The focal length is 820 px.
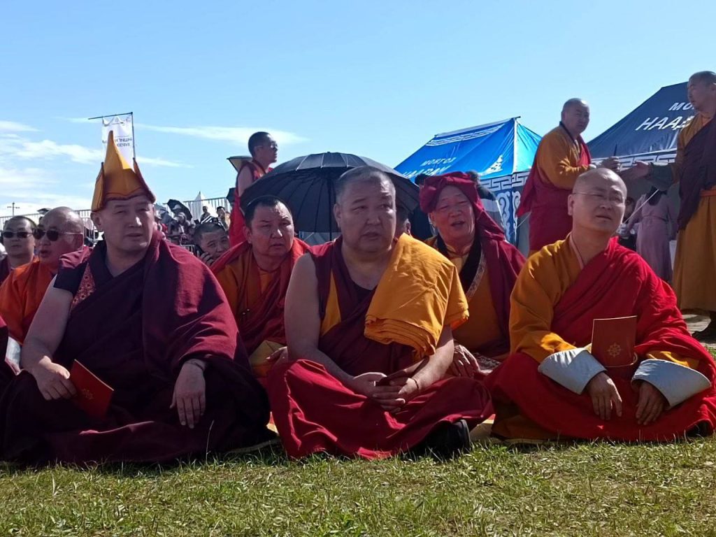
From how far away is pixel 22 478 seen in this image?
11.4 ft

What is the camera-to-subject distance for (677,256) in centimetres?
804

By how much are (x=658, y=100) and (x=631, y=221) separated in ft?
11.0

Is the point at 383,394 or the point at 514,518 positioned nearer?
the point at 514,518

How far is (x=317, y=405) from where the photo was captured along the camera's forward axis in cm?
378

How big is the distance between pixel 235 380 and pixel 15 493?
1.11 metres

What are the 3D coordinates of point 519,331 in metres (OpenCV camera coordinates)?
(0.81, 0.32, 4.11)

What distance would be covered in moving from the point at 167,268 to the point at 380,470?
1558 mm

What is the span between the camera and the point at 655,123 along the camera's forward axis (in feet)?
44.0

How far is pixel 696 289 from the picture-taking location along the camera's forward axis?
7.82m

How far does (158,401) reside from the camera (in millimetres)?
3975

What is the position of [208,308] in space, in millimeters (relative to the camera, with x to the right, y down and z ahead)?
(-756, 203, 4133)

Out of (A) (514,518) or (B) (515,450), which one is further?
(B) (515,450)

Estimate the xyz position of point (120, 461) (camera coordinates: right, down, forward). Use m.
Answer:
(-1.06, 0.86, 3.66)

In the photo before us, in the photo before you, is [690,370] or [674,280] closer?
[690,370]

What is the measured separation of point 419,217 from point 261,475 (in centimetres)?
694

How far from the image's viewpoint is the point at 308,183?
24.7 ft

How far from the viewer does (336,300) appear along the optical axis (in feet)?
13.7

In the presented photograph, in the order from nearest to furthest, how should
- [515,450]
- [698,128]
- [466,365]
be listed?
[515,450]
[466,365]
[698,128]

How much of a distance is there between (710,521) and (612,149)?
11.7 meters

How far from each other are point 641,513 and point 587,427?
3.72 ft

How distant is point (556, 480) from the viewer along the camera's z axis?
318 cm

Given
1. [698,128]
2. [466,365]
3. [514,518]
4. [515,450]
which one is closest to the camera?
[514,518]
